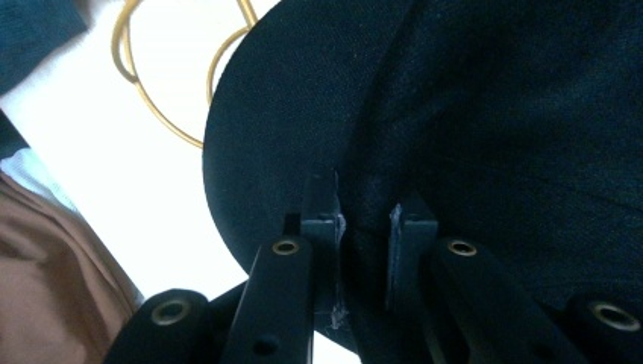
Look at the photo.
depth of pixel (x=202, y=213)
38.5cm
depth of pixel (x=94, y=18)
37.7cm
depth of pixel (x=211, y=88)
37.9cm
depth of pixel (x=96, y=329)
38.7cm
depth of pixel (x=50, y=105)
38.0cm
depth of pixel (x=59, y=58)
37.8cm
